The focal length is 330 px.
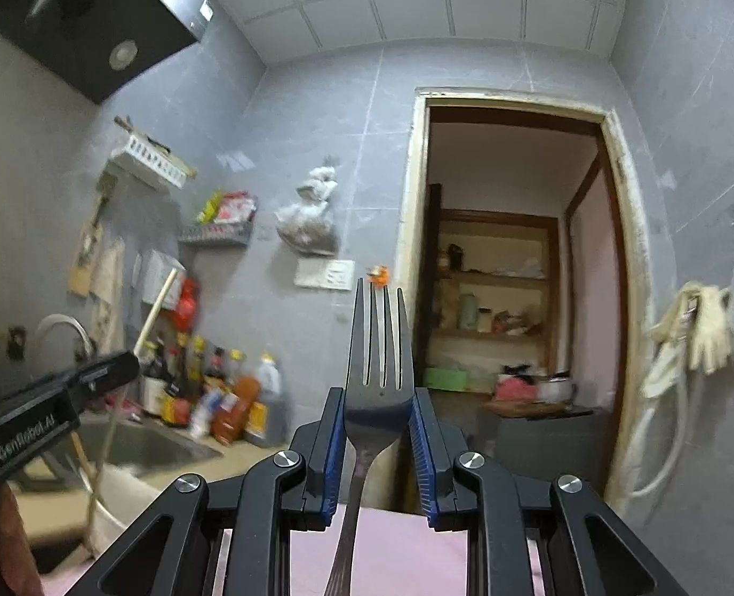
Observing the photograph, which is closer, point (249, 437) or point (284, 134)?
point (249, 437)

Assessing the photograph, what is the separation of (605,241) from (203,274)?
1.728 metres

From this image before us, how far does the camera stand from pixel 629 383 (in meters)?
0.678

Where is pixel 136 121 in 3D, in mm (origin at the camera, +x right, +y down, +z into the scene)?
(-718, -557, 722)

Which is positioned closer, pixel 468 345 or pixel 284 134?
pixel 284 134

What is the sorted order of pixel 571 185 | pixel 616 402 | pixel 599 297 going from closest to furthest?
pixel 616 402 → pixel 599 297 → pixel 571 185

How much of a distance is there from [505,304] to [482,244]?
0.450m

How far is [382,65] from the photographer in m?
1.088

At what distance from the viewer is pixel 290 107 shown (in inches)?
45.45

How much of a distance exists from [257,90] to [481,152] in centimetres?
134.6

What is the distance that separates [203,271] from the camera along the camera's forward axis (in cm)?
107.5

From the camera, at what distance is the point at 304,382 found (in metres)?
0.884

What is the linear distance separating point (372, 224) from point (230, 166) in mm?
686

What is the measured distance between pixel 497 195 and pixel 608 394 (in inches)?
59.81

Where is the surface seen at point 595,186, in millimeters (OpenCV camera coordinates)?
(1175, -593, 1330)

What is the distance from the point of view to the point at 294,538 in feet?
1.204

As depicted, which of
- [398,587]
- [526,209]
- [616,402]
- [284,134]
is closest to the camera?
[398,587]

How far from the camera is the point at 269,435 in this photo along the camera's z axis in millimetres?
789

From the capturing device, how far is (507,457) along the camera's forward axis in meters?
0.998

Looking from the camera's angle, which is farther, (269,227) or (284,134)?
(284,134)

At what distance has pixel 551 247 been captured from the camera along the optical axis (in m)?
1.923

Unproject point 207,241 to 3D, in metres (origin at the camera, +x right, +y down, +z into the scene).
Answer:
(-0.537, -0.193, 1.006)

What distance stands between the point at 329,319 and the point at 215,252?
521 mm
